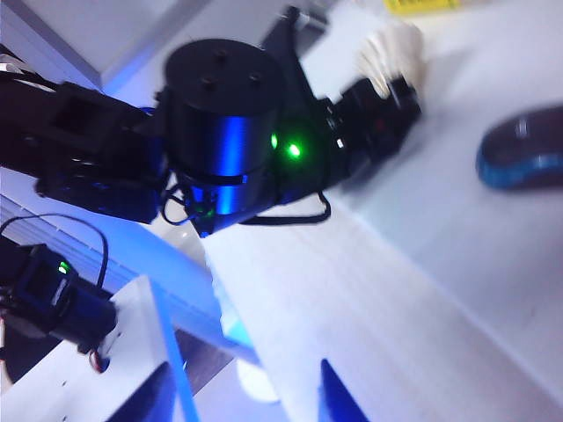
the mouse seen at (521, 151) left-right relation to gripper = right
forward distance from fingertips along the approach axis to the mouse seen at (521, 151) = 164 mm
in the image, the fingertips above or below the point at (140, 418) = above
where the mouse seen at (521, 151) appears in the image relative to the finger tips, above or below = above
